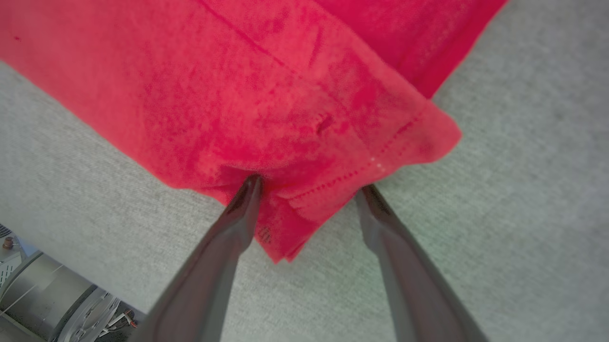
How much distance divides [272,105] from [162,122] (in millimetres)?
43

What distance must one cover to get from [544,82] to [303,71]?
76mm

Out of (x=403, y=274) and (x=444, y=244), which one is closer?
(x=403, y=274)

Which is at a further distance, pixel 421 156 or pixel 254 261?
pixel 254 261

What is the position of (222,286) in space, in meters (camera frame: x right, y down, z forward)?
(-0.023, 0.034, 0.066)

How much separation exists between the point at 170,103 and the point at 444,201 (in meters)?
0.107

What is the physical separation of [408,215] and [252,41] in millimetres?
84

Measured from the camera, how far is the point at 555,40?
6.5 centimetres

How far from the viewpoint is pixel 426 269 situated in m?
0.063

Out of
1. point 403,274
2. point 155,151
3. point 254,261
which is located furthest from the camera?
point 254,261

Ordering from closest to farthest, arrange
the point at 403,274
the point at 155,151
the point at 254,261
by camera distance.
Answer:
the point at 403,274
the point at 155,151
the point at 254,261

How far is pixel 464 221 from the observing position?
0.288ft

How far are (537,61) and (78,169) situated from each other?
0.603 ft

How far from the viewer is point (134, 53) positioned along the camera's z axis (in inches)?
3.10

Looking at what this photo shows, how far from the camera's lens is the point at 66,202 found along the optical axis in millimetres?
115

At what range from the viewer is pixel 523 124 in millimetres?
74

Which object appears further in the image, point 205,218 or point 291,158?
point 205,218

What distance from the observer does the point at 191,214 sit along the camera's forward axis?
0.105m

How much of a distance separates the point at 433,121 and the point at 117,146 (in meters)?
0.120

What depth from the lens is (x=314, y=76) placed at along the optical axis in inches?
2.92

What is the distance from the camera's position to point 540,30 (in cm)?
6.5

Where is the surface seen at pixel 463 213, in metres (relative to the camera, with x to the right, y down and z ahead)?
(0.061, 0.017, 0.087)

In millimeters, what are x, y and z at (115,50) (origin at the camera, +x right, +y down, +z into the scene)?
(-65, -41, 79)
